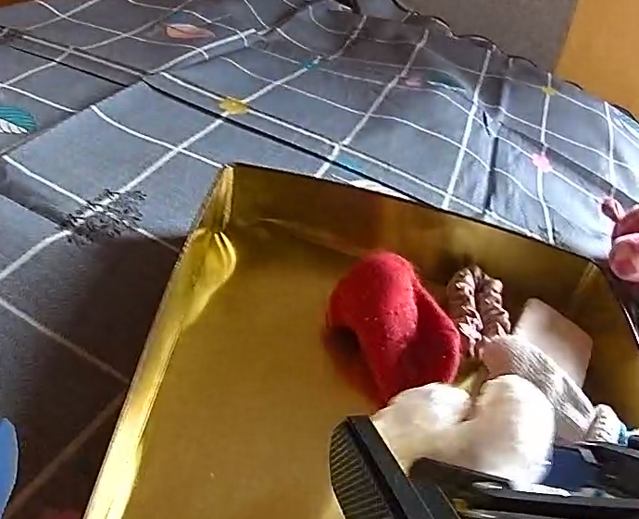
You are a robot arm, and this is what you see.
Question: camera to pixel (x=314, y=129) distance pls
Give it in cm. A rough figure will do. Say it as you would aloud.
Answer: fifty-two centimetres

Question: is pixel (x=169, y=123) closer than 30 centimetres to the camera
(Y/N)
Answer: N

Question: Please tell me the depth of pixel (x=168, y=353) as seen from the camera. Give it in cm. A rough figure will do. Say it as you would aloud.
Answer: twenty-six centimetres

